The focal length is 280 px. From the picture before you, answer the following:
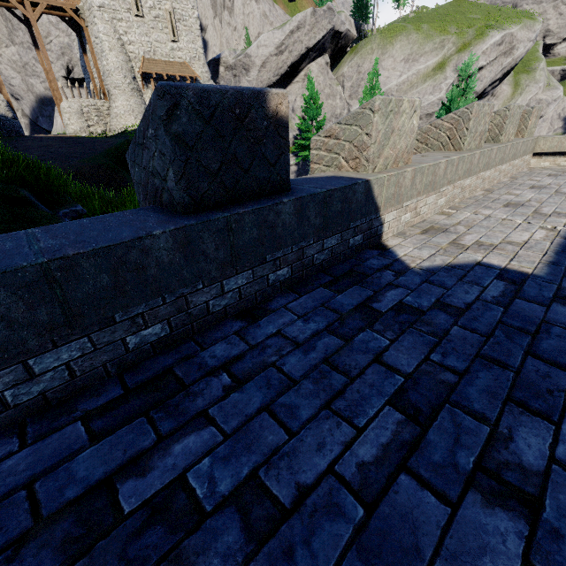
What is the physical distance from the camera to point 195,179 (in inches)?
97.9

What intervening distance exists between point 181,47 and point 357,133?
34522 mm

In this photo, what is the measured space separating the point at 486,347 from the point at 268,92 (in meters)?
3.03

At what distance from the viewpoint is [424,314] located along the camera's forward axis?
2895mm

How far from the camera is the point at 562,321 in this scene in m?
2.69

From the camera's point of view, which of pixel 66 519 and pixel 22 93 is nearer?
pixel 66 519

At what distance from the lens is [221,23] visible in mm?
49219

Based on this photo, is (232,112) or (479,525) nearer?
(479,525)

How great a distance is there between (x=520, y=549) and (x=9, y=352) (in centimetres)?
294

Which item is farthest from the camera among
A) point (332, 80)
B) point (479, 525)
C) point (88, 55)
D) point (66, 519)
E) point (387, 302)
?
point (332, 80)

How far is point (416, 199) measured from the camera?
16.5ft

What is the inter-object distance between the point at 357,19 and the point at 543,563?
83.7m

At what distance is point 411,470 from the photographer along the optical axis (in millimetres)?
1613

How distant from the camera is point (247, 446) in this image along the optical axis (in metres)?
1.75

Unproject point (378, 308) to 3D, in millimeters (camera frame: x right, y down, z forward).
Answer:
(1020, 268, 3008)

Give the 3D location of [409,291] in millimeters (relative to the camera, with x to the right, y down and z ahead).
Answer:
(1460, 97, 3279)

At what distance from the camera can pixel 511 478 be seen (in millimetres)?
1550

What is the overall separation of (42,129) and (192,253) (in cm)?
7940

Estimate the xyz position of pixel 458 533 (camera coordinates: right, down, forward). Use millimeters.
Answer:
(834, 1190, 1344)

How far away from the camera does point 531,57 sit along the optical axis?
47.4 m

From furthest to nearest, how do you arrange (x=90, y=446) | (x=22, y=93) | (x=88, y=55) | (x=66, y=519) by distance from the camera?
(x=22, y=93)
(x=88, y=55)
(x=90, y=446)
(x=66, y=519)

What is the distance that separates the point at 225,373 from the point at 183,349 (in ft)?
1.63

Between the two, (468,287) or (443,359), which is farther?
(468,287)
